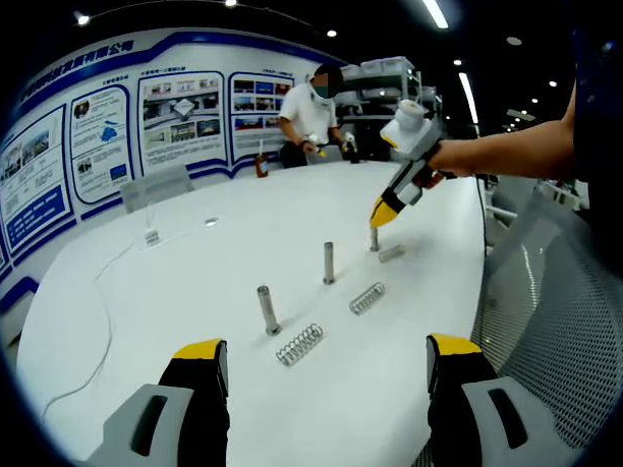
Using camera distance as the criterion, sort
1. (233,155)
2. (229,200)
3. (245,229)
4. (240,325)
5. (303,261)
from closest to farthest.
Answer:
1. (240,325)
2. (303,261)
3. (245,229)
4. (229,200)
5. (233,155)

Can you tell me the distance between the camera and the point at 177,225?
0.533 metres

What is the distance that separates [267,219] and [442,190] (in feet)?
2.319

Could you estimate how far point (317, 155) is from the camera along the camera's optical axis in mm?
1581

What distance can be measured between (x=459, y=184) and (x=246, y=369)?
1.181m

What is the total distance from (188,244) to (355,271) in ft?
1.149

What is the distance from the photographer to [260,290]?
18.8cm

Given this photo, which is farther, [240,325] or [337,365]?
[240,325]

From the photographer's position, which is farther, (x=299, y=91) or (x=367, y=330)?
(x=299, y=91)

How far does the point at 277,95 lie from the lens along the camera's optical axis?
2.356 m

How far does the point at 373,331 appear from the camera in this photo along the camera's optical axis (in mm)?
205

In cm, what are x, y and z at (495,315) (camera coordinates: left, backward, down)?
(-24.3, -19.2, 10.8)

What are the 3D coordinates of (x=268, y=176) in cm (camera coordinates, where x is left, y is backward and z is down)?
(24.0, -114.9, -31.5)

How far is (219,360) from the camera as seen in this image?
0.083m

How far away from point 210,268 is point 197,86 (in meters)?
2.271

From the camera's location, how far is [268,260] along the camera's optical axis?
0.345 meters

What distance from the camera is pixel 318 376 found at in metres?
0.161

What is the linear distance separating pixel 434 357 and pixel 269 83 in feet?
9.653

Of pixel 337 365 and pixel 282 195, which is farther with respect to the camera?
pixel 282 195

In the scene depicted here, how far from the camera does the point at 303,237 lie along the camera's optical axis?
0.418m

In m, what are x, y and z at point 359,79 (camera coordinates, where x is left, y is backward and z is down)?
(-0.604, -2.258, -2.026)

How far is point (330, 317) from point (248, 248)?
0.220 metres

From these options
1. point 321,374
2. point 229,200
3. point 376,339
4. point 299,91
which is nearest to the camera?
point 321,374
